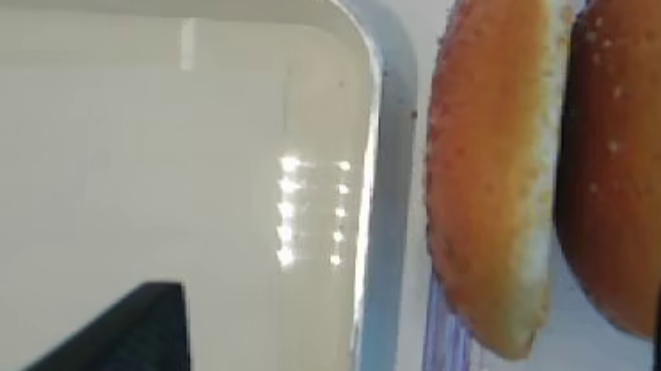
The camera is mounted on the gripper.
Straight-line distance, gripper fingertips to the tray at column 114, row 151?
182 mm
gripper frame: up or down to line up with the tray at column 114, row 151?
down
